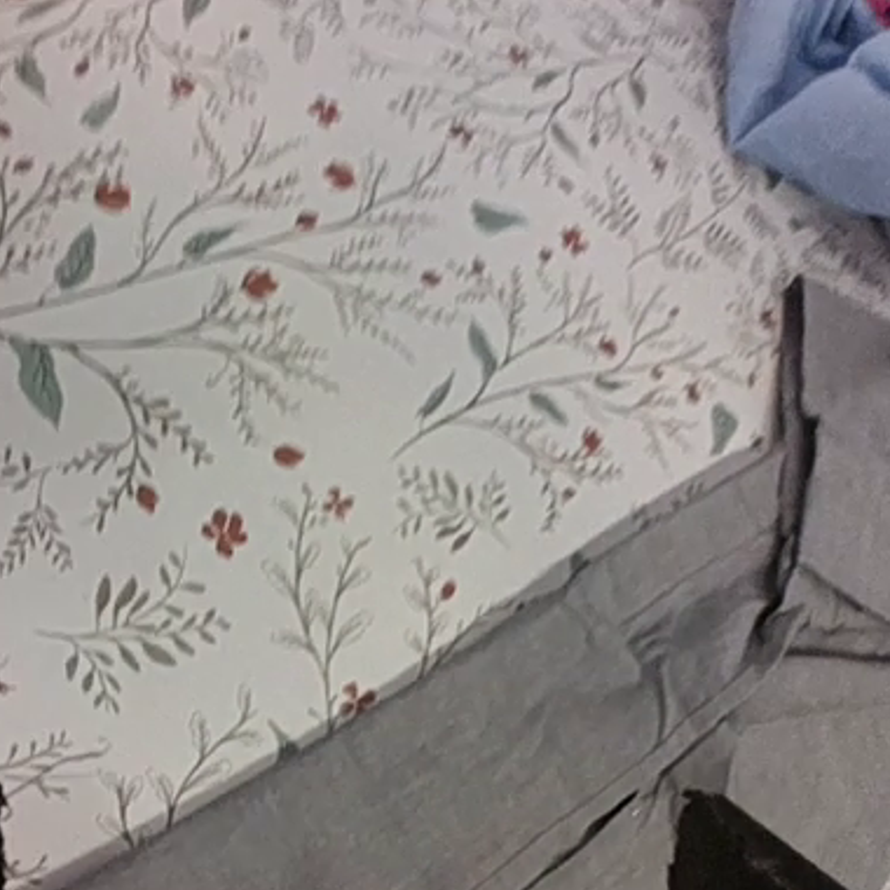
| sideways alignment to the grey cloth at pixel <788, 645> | 22.4 cm to the right |
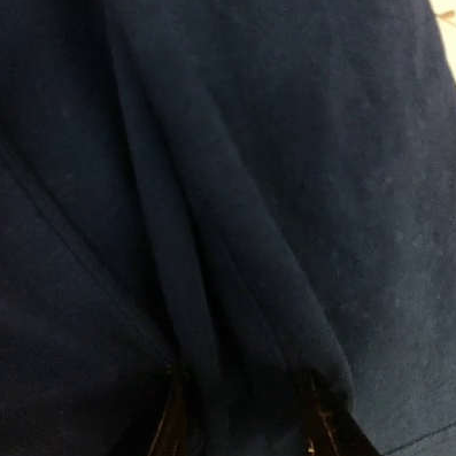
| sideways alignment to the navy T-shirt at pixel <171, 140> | 1.6 cm to the left |
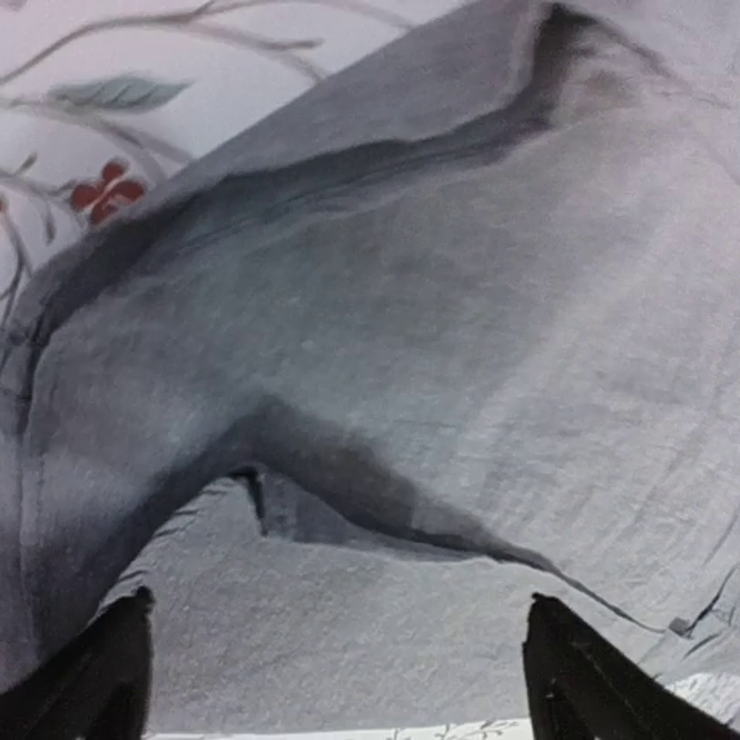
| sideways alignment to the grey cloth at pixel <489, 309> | 3.9 cm to the right |
